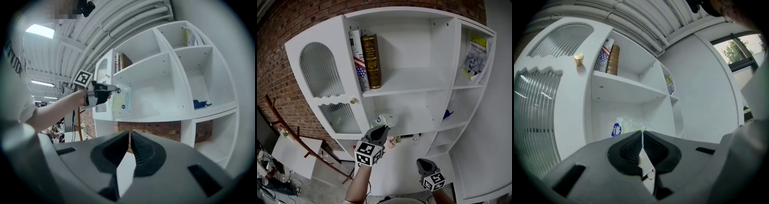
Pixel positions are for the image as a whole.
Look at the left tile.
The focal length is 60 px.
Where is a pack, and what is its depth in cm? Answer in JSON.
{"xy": [121, 99], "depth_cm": 32.3}
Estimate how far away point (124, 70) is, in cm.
36.7
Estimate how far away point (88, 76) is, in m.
0.209
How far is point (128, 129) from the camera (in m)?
0.674
